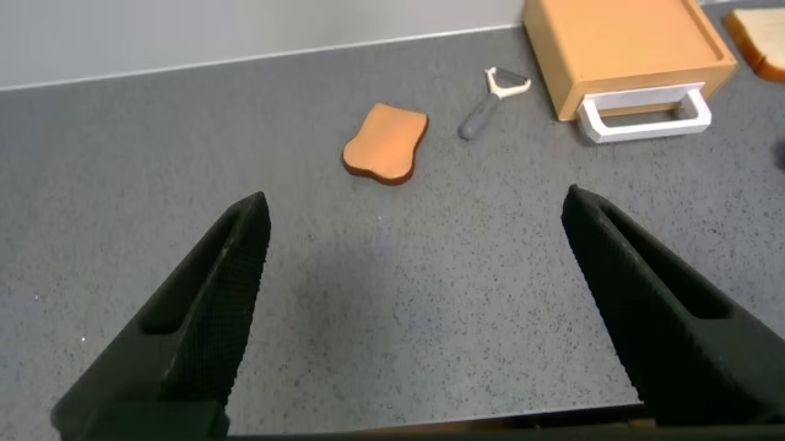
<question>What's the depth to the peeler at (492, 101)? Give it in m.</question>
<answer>around 0.554 meters</answer>
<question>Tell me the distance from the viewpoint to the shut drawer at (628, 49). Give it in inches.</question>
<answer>around 19.6 inches</answer>
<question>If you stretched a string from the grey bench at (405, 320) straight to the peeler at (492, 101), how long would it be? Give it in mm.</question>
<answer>around 326 millimeters</answer>
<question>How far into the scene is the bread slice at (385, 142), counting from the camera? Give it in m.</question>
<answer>around 0.526 meters</answer>
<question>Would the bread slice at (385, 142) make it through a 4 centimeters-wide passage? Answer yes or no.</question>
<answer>no</answer>
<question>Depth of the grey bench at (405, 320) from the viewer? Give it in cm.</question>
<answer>around 44.1 centimeters</answer>
